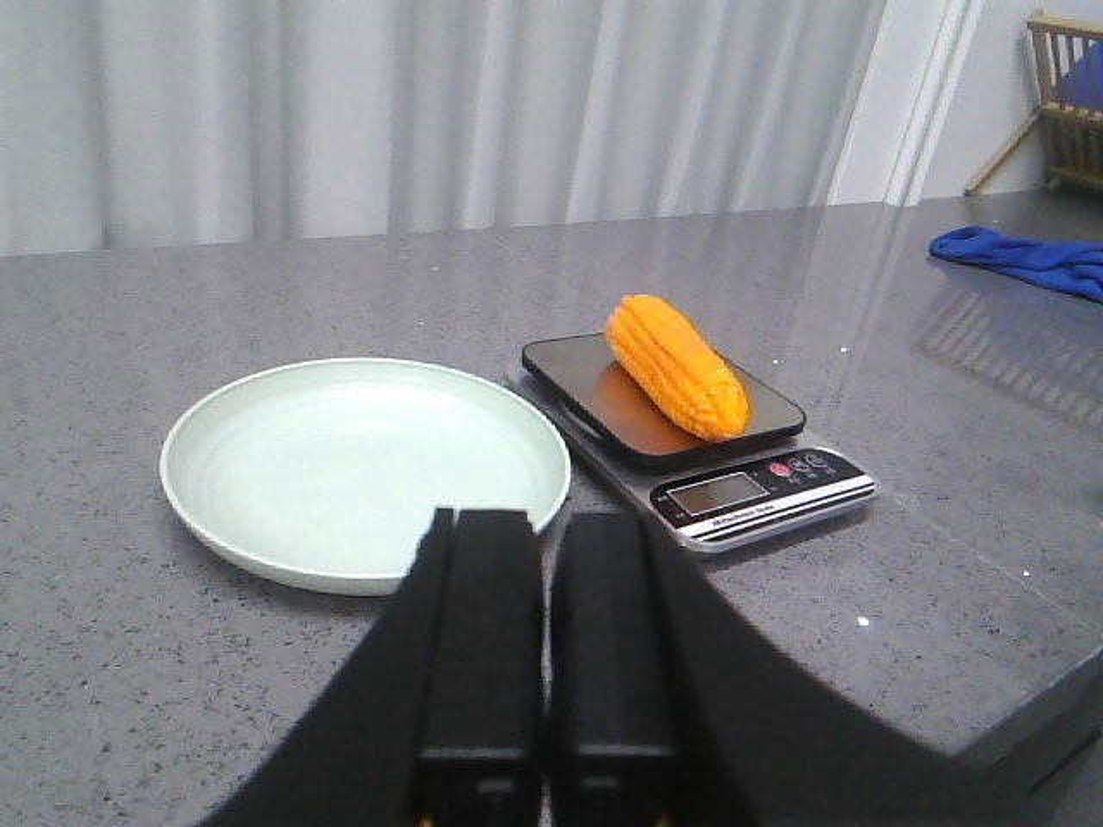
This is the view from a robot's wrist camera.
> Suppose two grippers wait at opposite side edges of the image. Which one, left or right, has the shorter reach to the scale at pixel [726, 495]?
right
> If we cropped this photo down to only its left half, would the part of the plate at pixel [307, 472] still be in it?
yes
